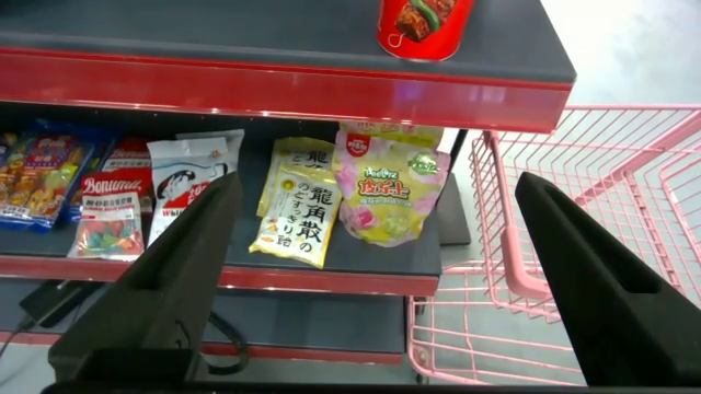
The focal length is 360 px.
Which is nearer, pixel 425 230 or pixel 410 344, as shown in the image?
pixel 425 230

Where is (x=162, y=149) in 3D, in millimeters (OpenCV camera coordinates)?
(-350, -90, 667)

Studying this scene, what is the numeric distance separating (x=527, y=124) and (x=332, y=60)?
0.647 ft

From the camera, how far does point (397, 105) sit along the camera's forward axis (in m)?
0.343

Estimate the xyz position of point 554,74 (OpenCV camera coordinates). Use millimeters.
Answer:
(180, -107, 310)

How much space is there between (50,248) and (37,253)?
0.068ft

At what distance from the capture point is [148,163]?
0.679m

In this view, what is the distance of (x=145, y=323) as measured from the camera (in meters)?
0.068

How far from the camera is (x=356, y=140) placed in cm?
52.3

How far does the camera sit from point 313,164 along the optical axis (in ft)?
2.261

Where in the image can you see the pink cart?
[615,219]

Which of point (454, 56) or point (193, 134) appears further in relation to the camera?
point (193, 134)

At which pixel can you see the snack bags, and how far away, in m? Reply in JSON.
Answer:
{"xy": [318, 203], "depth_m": 0.648}

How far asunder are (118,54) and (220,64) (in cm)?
9.2

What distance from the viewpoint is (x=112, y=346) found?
0.064 m

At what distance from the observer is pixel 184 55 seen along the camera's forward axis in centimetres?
31.6

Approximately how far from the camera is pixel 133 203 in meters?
0.630

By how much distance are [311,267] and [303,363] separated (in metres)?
0.473

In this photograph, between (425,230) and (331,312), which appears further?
(331,312)
